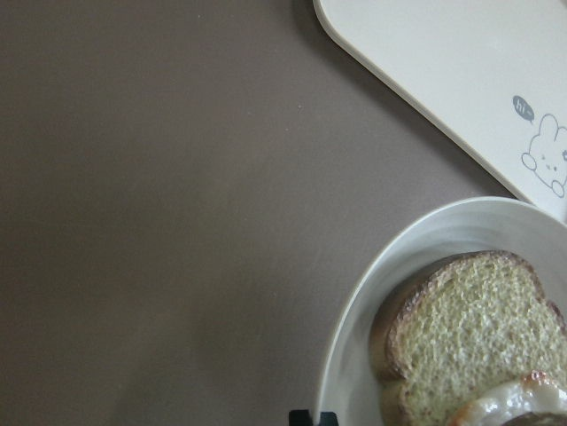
Prompt: How far from the camera would you say the surface at <108, 247> is?
Response: 0.202 meters

Prompt: how far away is the surface at <495, 68> from the camera in this shot
Response: 0.336 meters

Prompt: Distance of the surface at <397, 110> from the lens?
Response: 0.289 meters

Prompt: From the camera's point of view, which is nearer: the surface at <423, 282> or the surface at <390, 50>?
Response: the surface at <423, 282>

Prompt: Camera-to-surface at <298, 254> range?
Response: 0.245 meters

